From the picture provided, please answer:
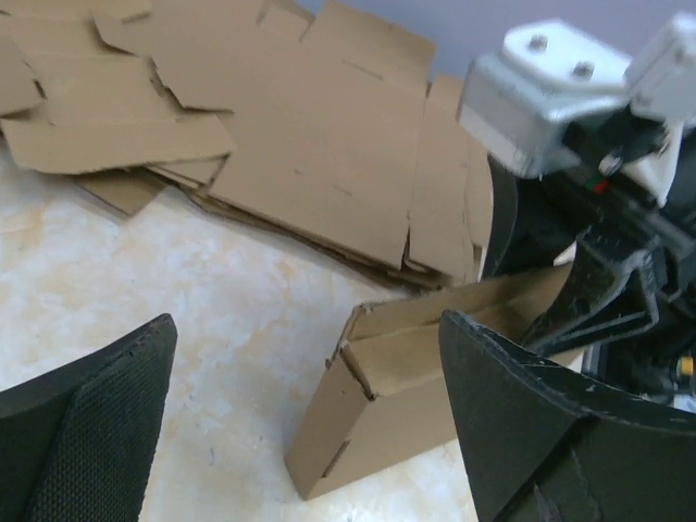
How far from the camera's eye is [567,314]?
22.1 cm

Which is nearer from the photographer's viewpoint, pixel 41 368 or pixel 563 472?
pixel 563 472

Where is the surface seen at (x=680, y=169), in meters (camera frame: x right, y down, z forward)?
(0.129, -0.036, 0.192)

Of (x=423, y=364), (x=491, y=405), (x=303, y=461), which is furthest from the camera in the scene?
(x=303, y=461)

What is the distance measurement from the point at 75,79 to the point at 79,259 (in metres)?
0.181

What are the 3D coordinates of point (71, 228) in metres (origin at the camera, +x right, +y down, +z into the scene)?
(-0.221, -0.026, 0.357)

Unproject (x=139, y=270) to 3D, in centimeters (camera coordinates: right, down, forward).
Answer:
(-16.4, 0.7, 35.7)

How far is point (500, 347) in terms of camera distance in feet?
0.379

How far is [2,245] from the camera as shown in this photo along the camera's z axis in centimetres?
32.7

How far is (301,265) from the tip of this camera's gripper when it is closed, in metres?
0.271

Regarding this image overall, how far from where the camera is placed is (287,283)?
39.9cm

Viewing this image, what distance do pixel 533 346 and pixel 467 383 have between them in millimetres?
136

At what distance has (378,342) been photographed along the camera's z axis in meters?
0.230

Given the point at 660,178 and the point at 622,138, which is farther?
the point at 660,178

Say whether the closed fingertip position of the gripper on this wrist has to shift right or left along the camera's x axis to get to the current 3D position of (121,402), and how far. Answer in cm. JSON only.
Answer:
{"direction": "left", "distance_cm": 3.7}

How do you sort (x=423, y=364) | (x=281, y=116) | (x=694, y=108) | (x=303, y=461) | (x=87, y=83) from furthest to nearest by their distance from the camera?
(x=281, y=116) > (x=87, y=83) > (x=303, y=461) > (x=423, y=364) > (x=694, y=108)

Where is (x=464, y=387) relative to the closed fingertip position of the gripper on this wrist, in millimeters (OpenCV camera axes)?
(43, 14, -22)

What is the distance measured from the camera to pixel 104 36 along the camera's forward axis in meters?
0.447

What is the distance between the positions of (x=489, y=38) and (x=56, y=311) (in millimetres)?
645

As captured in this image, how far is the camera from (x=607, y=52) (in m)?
0.154

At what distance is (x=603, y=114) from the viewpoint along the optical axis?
0.460 feet

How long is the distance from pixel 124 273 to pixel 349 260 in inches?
7.72

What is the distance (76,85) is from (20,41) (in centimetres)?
7.2

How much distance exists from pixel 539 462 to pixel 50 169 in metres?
0.371

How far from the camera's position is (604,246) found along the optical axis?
0.180 metres

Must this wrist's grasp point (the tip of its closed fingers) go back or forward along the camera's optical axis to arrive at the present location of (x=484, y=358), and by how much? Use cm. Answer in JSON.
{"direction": "back", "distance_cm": 3.6}
